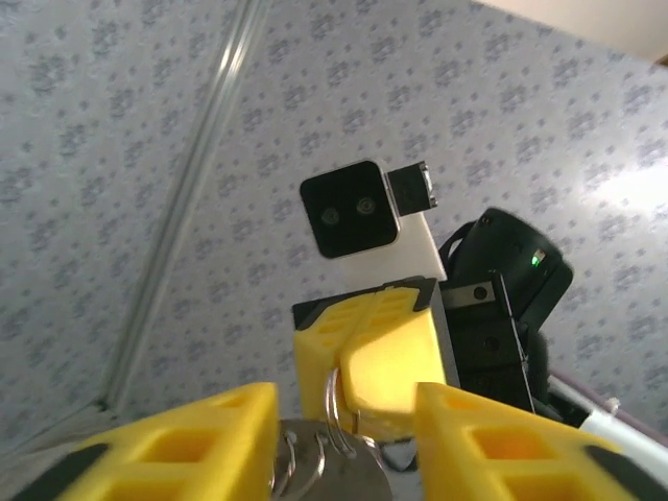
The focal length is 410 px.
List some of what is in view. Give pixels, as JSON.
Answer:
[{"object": "keyring", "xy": [330, 402]}]

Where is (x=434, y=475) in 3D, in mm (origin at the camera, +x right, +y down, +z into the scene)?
(18, 42, 77)

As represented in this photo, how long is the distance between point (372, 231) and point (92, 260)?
0.596 metres

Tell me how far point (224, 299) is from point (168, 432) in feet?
2.444

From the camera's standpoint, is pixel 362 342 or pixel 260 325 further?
pixel 260 325

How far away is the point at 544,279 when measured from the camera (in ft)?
0.821

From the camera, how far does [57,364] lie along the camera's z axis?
0.661 m

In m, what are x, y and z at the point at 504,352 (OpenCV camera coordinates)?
(0.070, 0.043, 0.173)

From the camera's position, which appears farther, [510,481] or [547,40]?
[547,40]

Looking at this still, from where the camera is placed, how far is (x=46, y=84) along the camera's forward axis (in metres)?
0.446

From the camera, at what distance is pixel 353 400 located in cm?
11.1

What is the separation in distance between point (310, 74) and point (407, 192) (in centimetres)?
60.4

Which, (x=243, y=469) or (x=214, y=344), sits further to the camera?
(x=214, y=344)

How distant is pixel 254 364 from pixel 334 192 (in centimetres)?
66.6

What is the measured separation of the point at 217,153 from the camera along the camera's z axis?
0.764 m

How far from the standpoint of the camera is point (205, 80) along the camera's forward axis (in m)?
0.712

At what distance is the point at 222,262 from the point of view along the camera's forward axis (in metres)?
0.782

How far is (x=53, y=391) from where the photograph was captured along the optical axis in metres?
0.683
